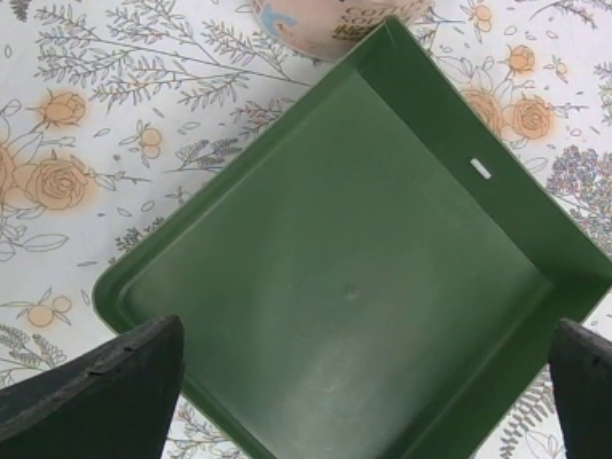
**Question:** please estimate depth for the green tray at column 336, row 228
In cm, please. Round it. Leave out the unit.
**Answer:** 35

**Question:** distance from camera to the surface at column 262, row 289? In cm, please. Round it. Leave out the unit.
**Answer:** 34

**Question:** Relative to the camera, is the surface at column 391, row 12 farther off than the surface at column 558, row 142? (yes/no)
**Answer:** no

**Question:** Say how far the surface at column 431, row 390 is from the green tray at column 336, row 228. In cm, please. Round it. Leave out the unit.
**Answer:** 11

**Question:** Report the depth value at the surface at column 546, row 333. In cm, please. Round it. Leave out the unit.
**Answer:** 34

**Question:** Can you measure the surface at column 558, row 142 to the surface at column 262, row 289? In cm, please. Round it. Leave out the unit.
**Answer:** 21

**Question:** How far is the surface at column 391, row 12 away from the surface at column 546, row 333? In cm, please. Round it. Leave out the unit.
**Answer:** 19

